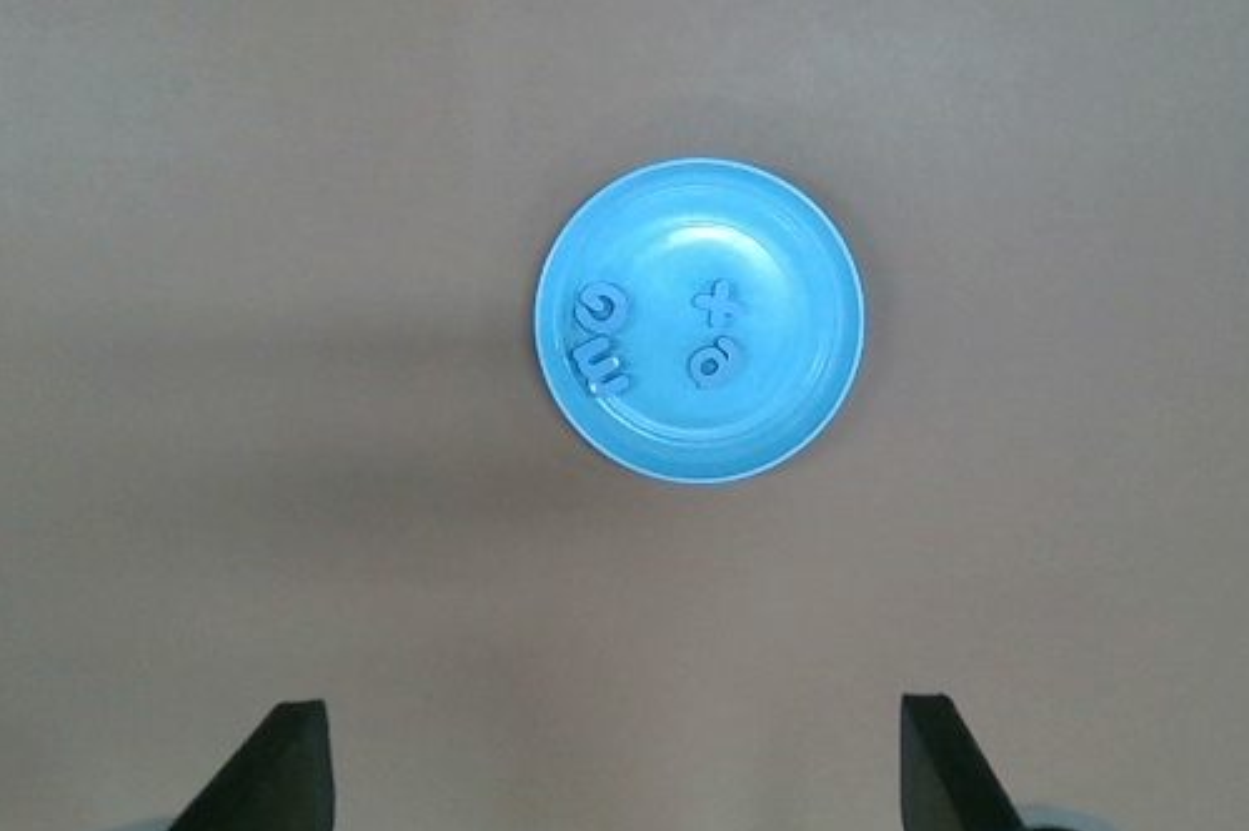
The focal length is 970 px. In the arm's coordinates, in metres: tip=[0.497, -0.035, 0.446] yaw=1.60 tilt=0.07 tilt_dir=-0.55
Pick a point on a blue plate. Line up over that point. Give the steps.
Blue plate: at (699, 306)
Spot straight below the gripper: (682, 331)
Offset right in the picture ~ 0.010 m
Offset up in the picture ~ 0.016 m
Picture right, in the arm's axes = (cos(yaw), sin(yaw)) = (cos(1.60), sin(1.60)) = (-0.029, 1.000)
Picture up, in the arm's axes = (-sin(yaw), cos(yaw)) = (-1.000, -0.029)
Move = offset right * picture right + offset up * picture up = 0.010 * (-0.029, 1.000) + 0.016 * (-1.000, -0.029) = (-0.016, 0.010) m
Goal = tip + move = (0.497, -0.035) + (-0.016, 0.010) = (0.481, -0.025) m
Distance to move = sqrt((-0.016)**2 + 0.010**2) = 0.019 m
Already lined up (within 0.02 m)? 0.019 < 0.02, so yes
